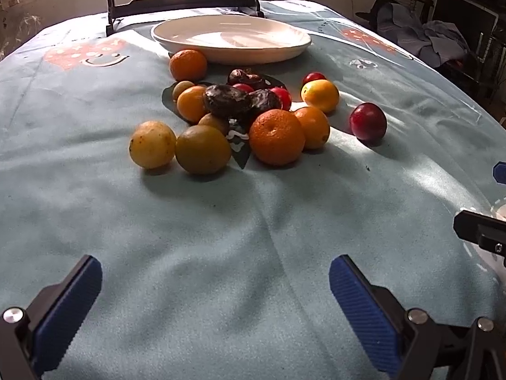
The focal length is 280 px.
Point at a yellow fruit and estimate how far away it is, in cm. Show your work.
Position in the image: (151, 147)
Opposite edges: (150, 169), (154, 121)
Span in pixels = sqrt((154 - 150)^2 + (169 - 121)^2) = 48 px
True span: about 3.7 cm
Distance = focal length * true span / span in pixels = 280 * 3.7 / 48 = 21.6 cm
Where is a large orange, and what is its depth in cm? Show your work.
Position in the image: (276, 133)
Opposite edges: (265, 111), (286, 164)
Span in pixels = sqrt((286 - 265)^2 + (164 - 111)^2) = 57 px
True span: about 4.4 cm
Distance = focal length * true span / span in pixels = 280 * 4.4 / 57 = 21.6 cm
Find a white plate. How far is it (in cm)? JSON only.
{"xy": [231, 40], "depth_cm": 44.5}
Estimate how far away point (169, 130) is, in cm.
21.4
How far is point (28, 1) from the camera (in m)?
0.88
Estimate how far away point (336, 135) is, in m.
0.26
